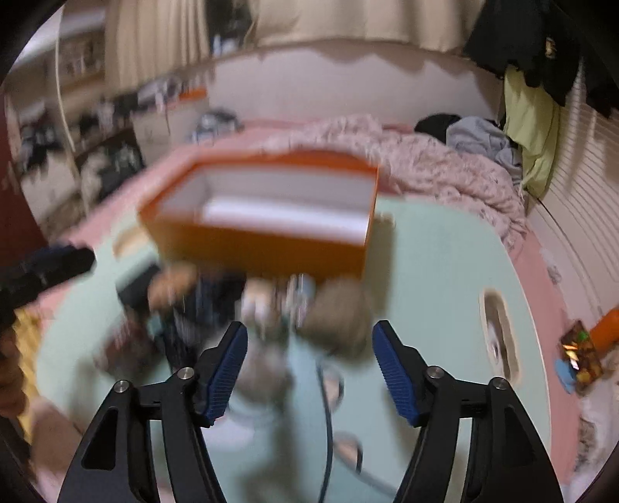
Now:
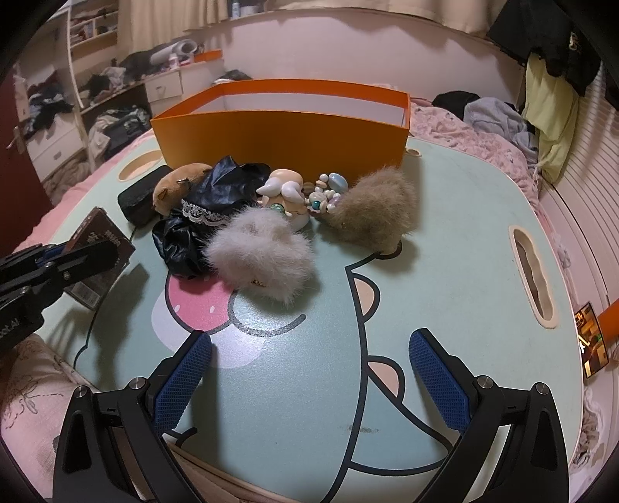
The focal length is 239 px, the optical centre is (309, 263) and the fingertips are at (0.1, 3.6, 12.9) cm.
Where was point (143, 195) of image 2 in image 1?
[139, 295]
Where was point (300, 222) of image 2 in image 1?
[275, 333]
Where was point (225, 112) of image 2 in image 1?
[204, 222]
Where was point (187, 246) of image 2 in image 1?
[182, 356]
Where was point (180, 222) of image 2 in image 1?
[174, 335]
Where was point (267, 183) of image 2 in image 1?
[243, 306]
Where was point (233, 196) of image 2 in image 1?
[215, 313]
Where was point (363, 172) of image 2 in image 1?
[329, 275]
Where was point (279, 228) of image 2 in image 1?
[255, 356]
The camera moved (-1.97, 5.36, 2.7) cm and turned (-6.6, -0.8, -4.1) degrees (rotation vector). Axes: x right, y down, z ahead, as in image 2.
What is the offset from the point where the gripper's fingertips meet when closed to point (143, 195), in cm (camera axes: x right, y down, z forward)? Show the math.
Same point in image 1: (139, 295)
Lens distortion: too large to triangulate
Depth by eye ≈ 15.5 cm
Right of the camera ≈ -13.6 cm
Down from the camera ≈ -5.6 cm
Offset = (right, down, depth) − fingertips = (-13.6, -5.6, 15.5) − (0.1, 3.6, 12.9) = (-13.7, -9.2, 2.6) cm
Between the fingers? no
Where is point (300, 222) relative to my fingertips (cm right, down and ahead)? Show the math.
Same point in image 1: (275, 333)
Lens distortion: small
Corrected for the turn = (275, 333) rotated by (6.6, 0.8, 4.1) degrees = (275, 301)
Parallax in y = 301 − 222 = 79 px
Pixels from centre = 301 − 263 = 38 px
Depth = (focal length × move down − pixels from centre × move ahead) ÷ parallax = (239 × 5.36 − 38 × 2.7) ÷ 79 = (1281.04 − 102.6) ÷ 79 = 1178.44 ÷ 79 = 14.9 cm
Right of the camera = (x − centre x) × depth ÷ focal length = (300 − 309) × 14.9 ÷ 239 = -0.6 cm
Down from the camera = (y − centre y) × depth ÷ focal length = (222 − 263) × 14.9 ÷ 239 = -2.6 cm
Offset = (right, down, depth) − fingertips = (-0.6, -2.6, 14.9) − (0.1, 3.6, 12.9) = (-0.7, -6.2, 2.0) cm
Between the fingers? no
